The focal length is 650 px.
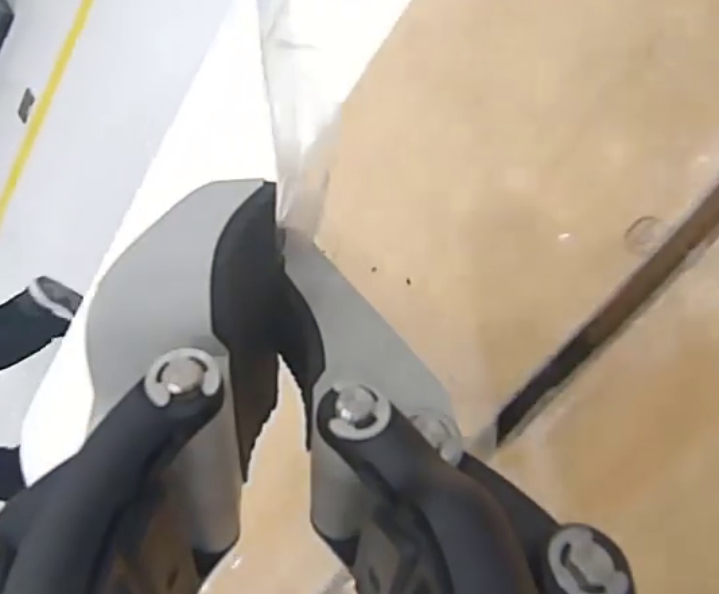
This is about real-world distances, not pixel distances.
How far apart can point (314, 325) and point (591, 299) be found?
91 millimetres

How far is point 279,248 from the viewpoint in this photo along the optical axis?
12.3 cm

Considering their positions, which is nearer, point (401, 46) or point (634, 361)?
point (634, 361)

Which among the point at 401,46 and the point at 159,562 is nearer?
the point at 159,562

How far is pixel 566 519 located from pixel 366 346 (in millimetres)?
96

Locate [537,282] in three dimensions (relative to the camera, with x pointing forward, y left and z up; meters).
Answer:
(0.183, -0.048, 0.004)

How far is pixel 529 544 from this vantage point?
0.08m

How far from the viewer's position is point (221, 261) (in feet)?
0.36

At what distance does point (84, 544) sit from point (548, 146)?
0.16 meters

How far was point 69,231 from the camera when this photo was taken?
1919mm

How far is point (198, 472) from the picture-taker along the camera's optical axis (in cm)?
9.0

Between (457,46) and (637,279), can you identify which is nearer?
(637,279)

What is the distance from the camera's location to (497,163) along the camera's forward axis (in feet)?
0.63

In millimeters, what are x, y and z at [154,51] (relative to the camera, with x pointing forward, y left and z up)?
(1724, 579, 696)

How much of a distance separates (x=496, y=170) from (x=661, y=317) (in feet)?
0.20

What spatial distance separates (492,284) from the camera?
0.628ft

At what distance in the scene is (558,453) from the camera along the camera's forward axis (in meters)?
0.18
